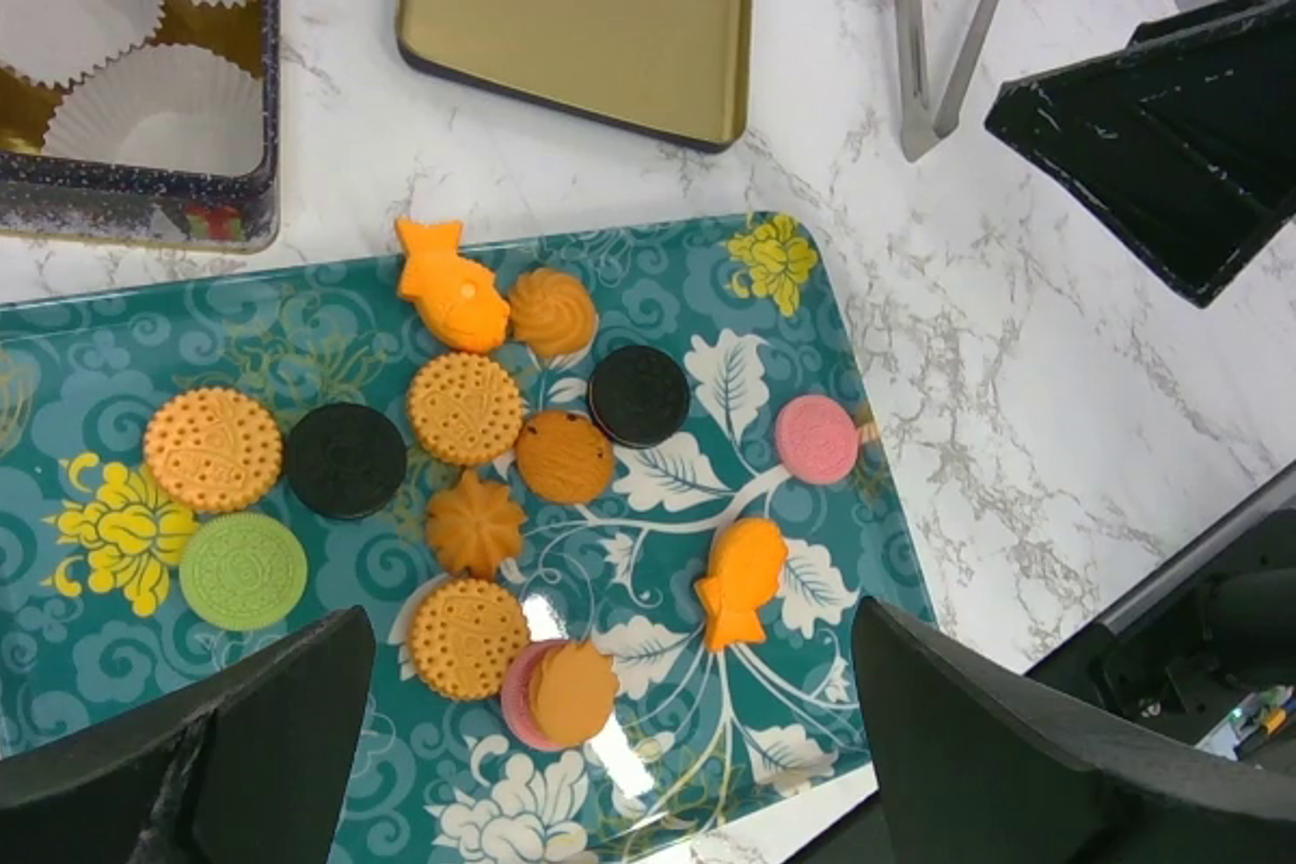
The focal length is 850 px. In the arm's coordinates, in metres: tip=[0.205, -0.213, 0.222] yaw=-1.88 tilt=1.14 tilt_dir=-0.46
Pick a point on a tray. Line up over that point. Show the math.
Tray: at (564, 845)
Where the gripper would land: (456, 681)
Gap right in the picture: about 0.049 m
Gap up in the picture: about -0.064 m
Picture right, in the arm's axes = (cos(yaw), sin(yaw)) = (cos(-1.88), sin(-1.88)) = (-0.304, -0.953)
Picture up, in the arm's axes = (-sin(yaw), cos(yaw)) = (0.953, -0.304)
Move = gap right * picture right + gap up * picture up = 0.049 * (-0.304, -0.953) + (-0.064) * (0.953, -0.304) = (-0.076, -0.027) m
Goal = tip + move = (0.205, -0.213) + (-0.076, -0.027) = (0.129, -0.240) m
Length of the move = sqrt((-0.076)^2 + (-0.027)^2) = 0.081 m
Lined up to begin with (within 0.02 m)? 0.081 >= 0.02, so no
